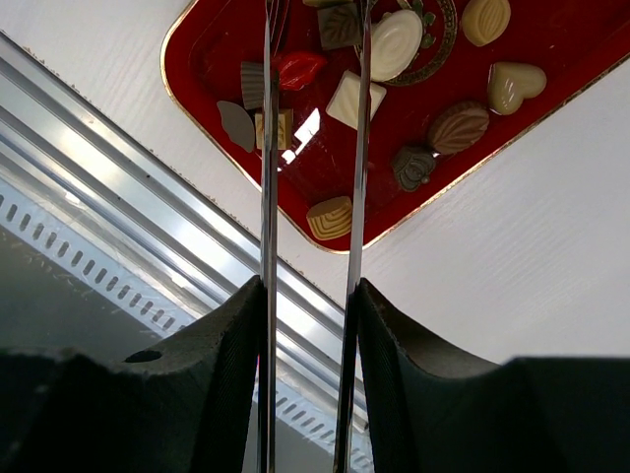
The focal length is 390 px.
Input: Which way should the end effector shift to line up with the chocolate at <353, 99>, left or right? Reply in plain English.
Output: Right, that's it.
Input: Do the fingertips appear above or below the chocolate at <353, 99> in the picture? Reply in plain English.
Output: In the picture, the fingertips are below the chocolate at <353, 99>.
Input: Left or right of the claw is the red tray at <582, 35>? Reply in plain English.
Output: Pretty sure it's right.
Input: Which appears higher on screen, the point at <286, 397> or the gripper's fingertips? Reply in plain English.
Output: The gripper's fingertips are higher in the photo.
